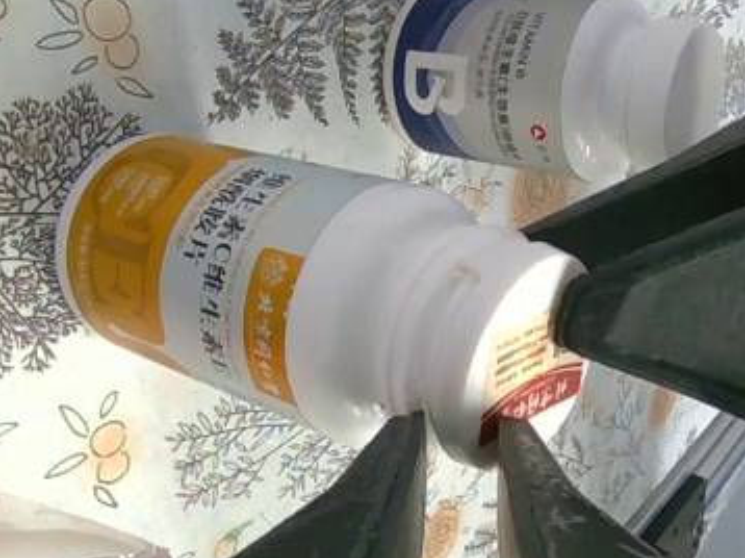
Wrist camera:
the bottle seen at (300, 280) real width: 1.8 inches.
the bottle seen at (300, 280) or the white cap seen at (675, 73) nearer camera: The bottle.
